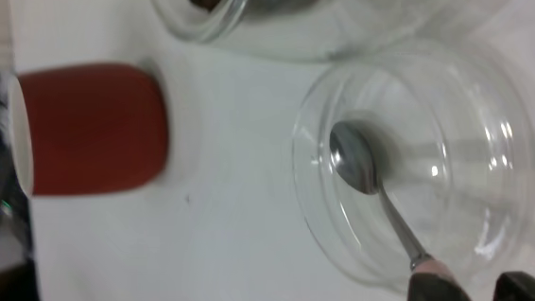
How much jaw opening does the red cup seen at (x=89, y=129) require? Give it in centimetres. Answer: approximately 11.1 centimetres
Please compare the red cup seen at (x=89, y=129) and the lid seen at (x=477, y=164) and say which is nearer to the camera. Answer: the lid
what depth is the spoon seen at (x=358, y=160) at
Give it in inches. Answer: approximately 7.7 inches
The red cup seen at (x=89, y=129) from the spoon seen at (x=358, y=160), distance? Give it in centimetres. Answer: approximately 21.3 centimetres
